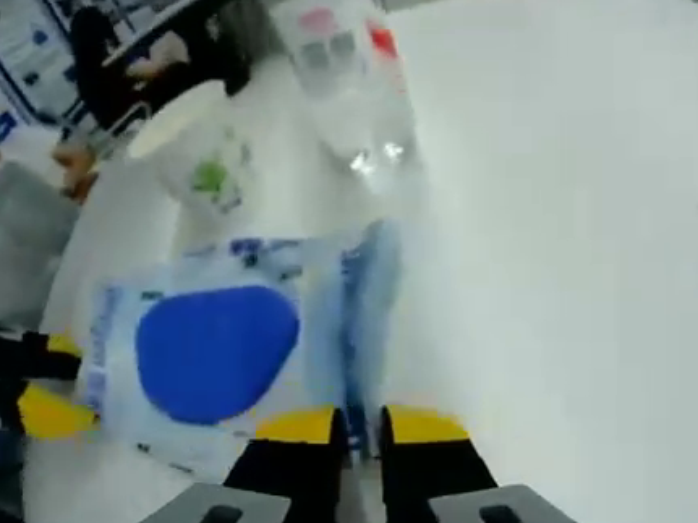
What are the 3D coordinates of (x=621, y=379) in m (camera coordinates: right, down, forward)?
(0.109, 0.049, 0.100)

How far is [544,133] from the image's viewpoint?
182 millimetres

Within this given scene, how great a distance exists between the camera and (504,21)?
290mm

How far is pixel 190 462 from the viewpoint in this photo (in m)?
0.134

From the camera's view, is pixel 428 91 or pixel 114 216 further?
pixel 114 216

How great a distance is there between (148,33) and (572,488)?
566mm

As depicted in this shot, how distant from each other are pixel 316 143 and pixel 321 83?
9.3 cm

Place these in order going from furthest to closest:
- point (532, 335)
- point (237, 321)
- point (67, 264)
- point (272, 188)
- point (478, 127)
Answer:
point (67, 264) > point (272, 188) > point (478, 127) > point (237, 321) > point (532, 335)

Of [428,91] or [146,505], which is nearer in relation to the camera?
[146,505]

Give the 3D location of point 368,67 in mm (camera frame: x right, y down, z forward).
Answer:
(9, -95, 149)

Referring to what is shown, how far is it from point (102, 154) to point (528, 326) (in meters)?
1.368

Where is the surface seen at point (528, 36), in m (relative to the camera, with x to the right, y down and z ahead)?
(0.183, -0.228, 0.258)

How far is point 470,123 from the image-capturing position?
0.207m

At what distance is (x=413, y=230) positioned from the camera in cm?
17.4

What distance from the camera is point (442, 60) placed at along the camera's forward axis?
268 mm

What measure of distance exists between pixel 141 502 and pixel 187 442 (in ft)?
0.195

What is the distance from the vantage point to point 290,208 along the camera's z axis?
215 mm

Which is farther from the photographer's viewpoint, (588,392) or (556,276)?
(556,276)

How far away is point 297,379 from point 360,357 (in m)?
0.029

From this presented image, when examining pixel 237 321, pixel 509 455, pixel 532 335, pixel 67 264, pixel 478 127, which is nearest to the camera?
pixel 509 455

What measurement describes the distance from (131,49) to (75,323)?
356 mm

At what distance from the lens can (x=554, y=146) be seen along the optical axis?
6.83 inches

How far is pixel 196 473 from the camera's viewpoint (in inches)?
5.16
